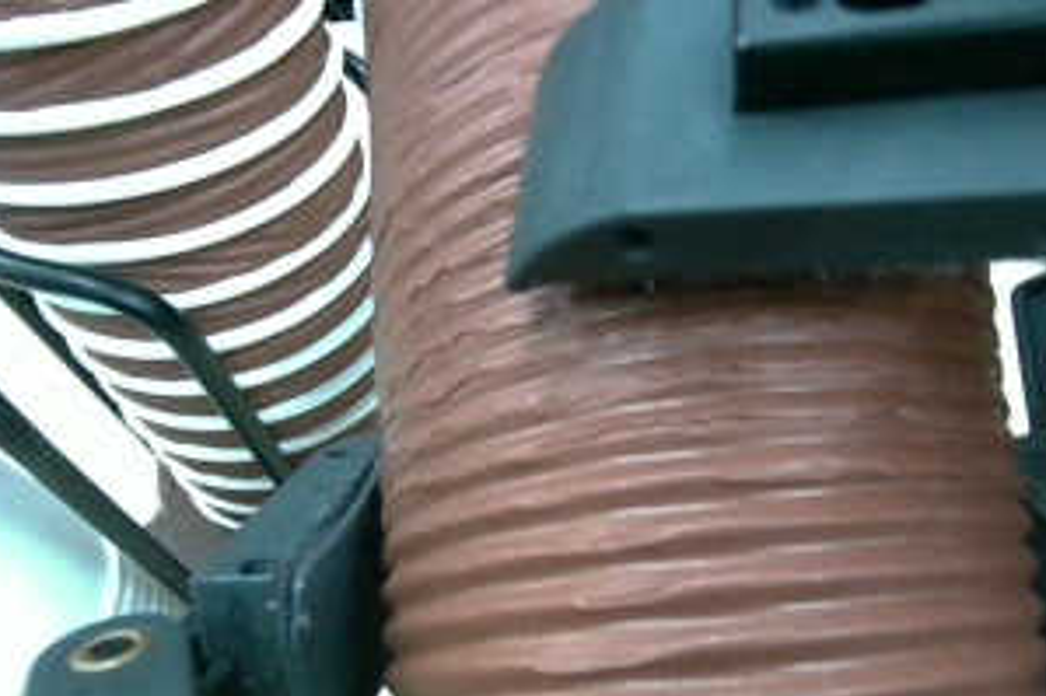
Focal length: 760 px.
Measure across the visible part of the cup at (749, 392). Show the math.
Actual size ≈ 5.6 cm
Opposite edges: (384, 407), (995, 383)
Size in pixels = √((995 − 384)² + (407 − 383)²) = 611 px
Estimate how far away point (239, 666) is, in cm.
6.8
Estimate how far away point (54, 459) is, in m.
0.144
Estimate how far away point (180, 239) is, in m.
0.153
